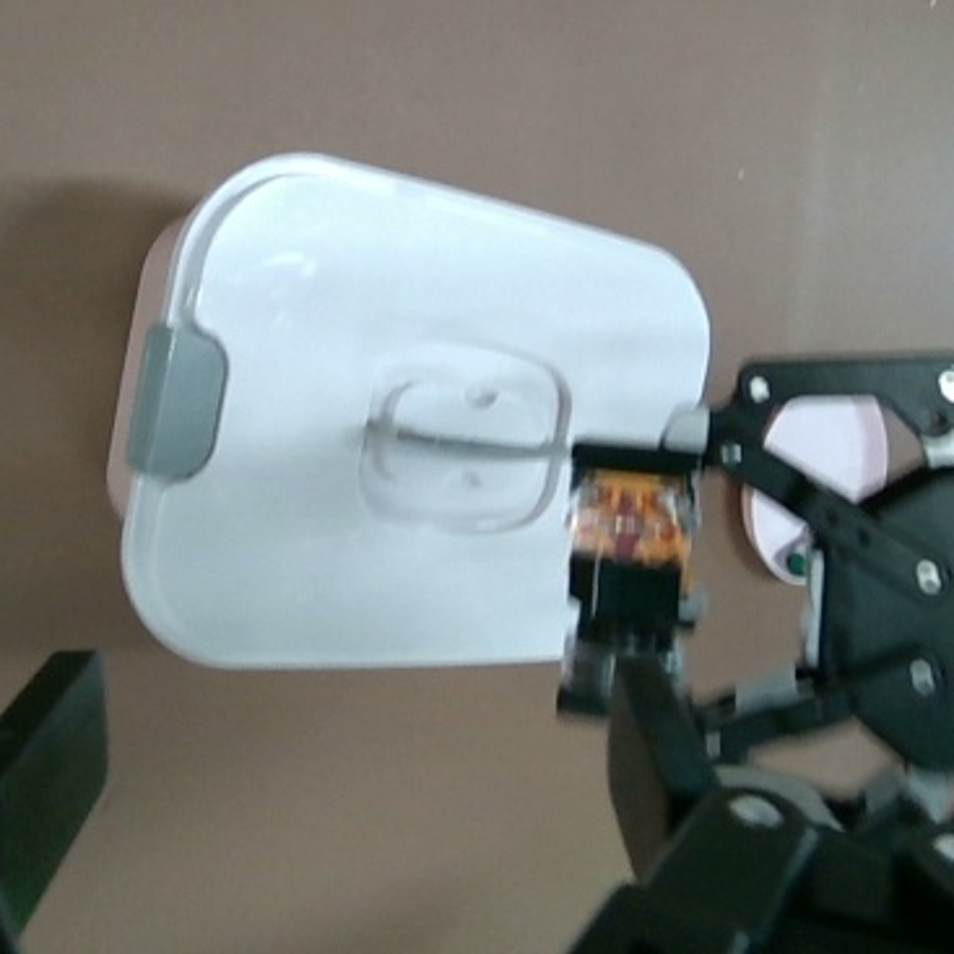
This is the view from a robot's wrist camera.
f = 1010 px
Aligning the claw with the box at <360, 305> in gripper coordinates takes 2 centimetres left and 5 centimetres up.
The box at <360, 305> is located 32 centimetres from the end effector's fingertips.
